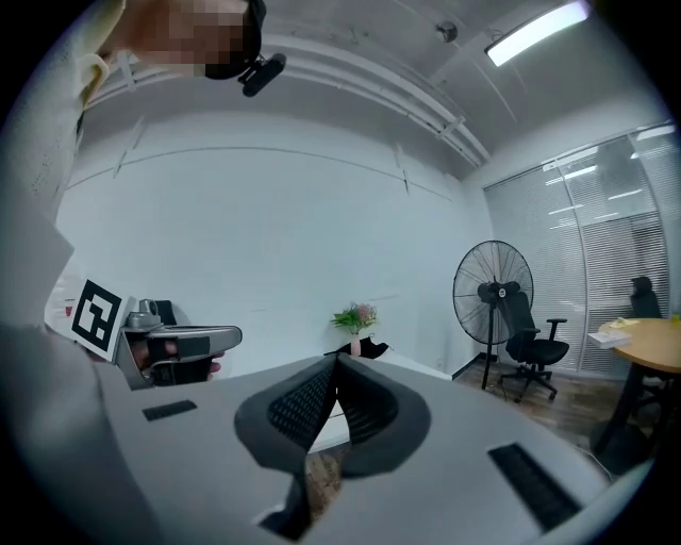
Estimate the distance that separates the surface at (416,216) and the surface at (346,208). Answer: Roughly 728 millimetres
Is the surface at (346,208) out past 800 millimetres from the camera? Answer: Yes
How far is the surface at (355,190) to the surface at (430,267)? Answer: Roughly 942 millimetres
